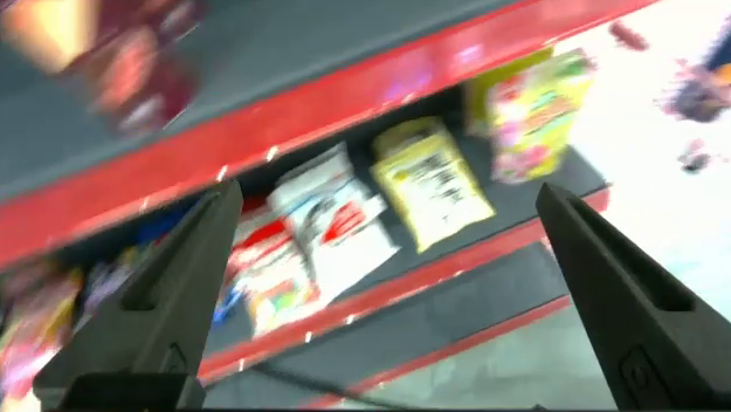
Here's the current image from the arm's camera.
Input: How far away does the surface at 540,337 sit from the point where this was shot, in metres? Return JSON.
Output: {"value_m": 0.972}
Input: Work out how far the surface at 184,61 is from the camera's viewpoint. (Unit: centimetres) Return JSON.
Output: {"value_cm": 32.0}
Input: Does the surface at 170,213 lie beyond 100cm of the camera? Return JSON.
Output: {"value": false}
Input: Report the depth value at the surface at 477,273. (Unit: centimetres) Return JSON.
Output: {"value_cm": 98.2}
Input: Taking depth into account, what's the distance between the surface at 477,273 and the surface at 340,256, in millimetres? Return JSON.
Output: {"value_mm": 494}
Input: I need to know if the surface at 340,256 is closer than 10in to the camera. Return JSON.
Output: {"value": false}
